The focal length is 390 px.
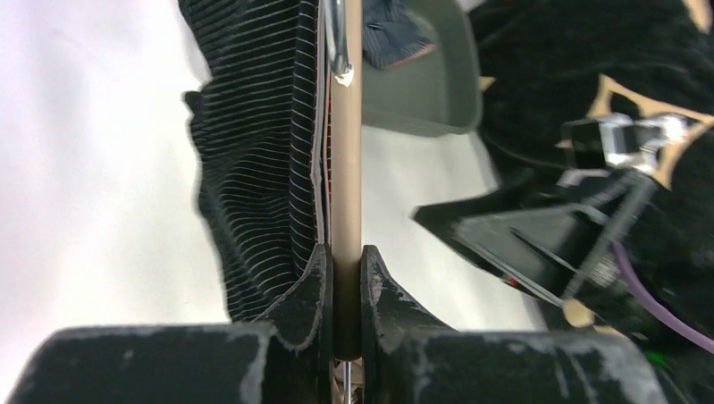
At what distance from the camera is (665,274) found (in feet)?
0.902

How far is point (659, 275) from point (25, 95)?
53.6 centimetres

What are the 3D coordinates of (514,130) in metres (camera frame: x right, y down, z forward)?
(0.235, -0.106, 0.577)

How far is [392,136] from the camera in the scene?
0.550 metres

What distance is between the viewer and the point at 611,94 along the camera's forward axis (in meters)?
0.488

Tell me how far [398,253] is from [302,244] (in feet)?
1.119

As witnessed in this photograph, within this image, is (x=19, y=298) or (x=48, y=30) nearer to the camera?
(x=19, y=298)

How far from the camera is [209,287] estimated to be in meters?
0.374

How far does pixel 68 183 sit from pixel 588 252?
415 mm

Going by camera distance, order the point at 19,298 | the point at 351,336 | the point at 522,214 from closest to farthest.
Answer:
the point at 351,336 → the point at 522,214 → the point at 19,298

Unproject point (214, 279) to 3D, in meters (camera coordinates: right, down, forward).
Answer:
(-0.140, 0.076, 0.378)

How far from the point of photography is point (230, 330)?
3.5cm

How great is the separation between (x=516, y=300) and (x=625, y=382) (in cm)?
62.2

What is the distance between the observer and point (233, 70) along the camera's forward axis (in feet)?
0.670

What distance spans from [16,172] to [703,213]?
70.4 cm

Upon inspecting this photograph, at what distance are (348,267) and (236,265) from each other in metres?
0.115

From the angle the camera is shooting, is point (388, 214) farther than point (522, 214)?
Yes

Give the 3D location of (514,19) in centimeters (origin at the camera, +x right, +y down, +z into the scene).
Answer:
(23.5, -27.3, 57.6)

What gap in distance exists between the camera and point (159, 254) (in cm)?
35.9

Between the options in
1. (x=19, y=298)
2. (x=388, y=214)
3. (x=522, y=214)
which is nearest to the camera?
(x=522, y=214)

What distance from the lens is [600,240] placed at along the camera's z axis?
0.243m

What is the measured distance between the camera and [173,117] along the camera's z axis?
1.303ft

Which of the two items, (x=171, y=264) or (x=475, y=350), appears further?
(x=171, y=264)
